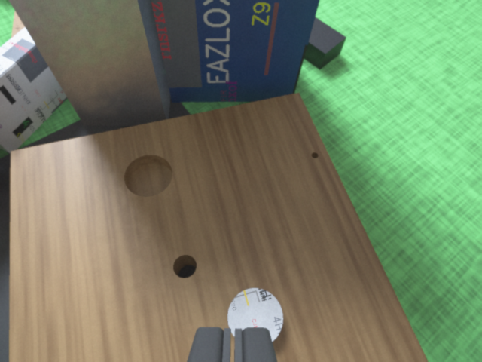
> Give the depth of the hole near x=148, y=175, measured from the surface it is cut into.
1.0 cm.
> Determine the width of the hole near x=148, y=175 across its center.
2.6 cm.
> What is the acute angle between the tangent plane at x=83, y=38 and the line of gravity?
0 degrees.
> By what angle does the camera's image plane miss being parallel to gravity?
63 degrees.
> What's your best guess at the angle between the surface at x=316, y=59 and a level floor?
90 degrees.
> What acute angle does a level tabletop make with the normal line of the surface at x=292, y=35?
0 degrees.
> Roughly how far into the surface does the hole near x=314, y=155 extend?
0.4 cm.
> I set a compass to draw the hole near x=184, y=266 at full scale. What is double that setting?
1.1 cm.
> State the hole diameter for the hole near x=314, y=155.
0.4 cm.
